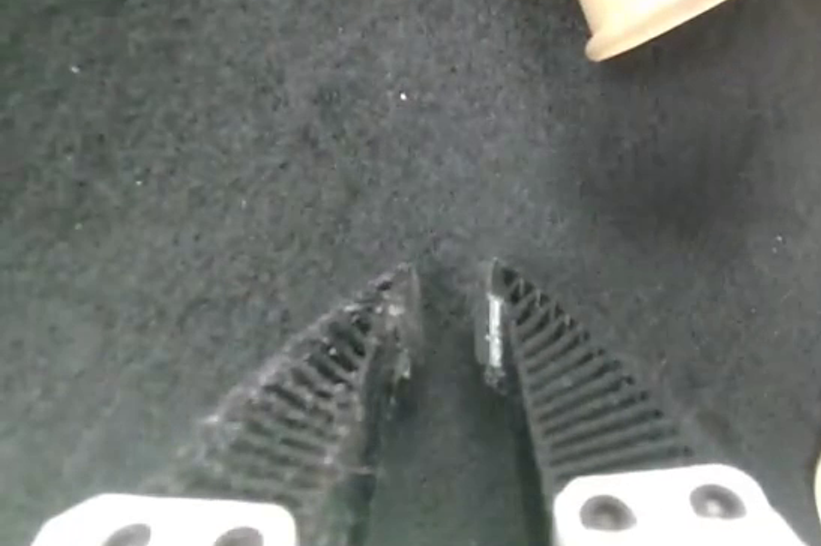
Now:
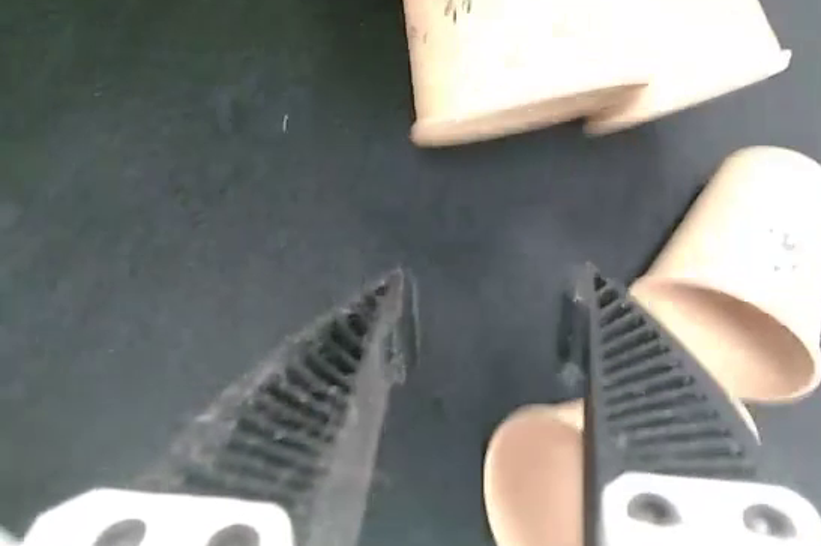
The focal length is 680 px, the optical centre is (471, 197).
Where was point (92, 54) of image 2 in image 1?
[103, 96]
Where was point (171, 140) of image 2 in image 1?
[241, 181]
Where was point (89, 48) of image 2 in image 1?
[97, 89]
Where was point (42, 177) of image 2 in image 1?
[90, 280]
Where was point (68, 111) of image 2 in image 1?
[96, 183]
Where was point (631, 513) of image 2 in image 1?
on the gripper
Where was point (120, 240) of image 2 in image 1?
[213, 335]
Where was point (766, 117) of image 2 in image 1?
out of view
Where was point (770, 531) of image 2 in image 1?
on the gripper
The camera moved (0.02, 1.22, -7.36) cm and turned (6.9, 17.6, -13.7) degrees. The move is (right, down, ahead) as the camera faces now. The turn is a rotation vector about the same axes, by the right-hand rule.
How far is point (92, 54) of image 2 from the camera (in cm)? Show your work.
In image 1: (103, 96)
Lens distortion: small
With the camera's turn undone = (103, 96) rotated by (-6.9, -17.6, 13.7) degrees = (-181, 32)
Shift in x = -181 - 92 = -273 px
Pixels from centre = -181 - 471 = -652 px
Depth = (focal length · move right - pixels from centre · move ahead) / shift = (680 · 0.02 - (-652) · (-7.36)) / (-273) = (13.6 - 4798.72) / (-273) = -4785.12 / (-273) = 17.5 cm
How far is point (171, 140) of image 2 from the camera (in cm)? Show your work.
In image 1: (241, 181)
Lens distortion: small
With the camera's turn undone = (241, 181) rotated by (-6.9, -17.6, 13.7) degrees = (-24, 176)
Shift in x = -24 - 171 = -195 px
Pixels from centre = -24 - 471 = -495 px
Depth = (focal length · move right - pixels from centre · move ahead) / shift = (680 · 0.02 - (-495) · (-7.36)) / (-195) = (13.6 - 3643.2) / (-195) = -3629.6 / (-195) = 18.6 cm
